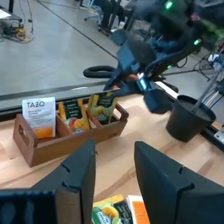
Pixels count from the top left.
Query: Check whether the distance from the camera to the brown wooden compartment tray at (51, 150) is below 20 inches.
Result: Yes
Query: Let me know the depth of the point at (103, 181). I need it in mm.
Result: 379 millimetres
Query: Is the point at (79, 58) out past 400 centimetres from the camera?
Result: No
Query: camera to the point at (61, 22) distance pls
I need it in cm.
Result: 403.9 centimetres
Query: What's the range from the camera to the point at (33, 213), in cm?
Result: 3.5 centimetres
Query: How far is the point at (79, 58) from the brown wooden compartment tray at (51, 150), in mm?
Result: 2813 millimetres
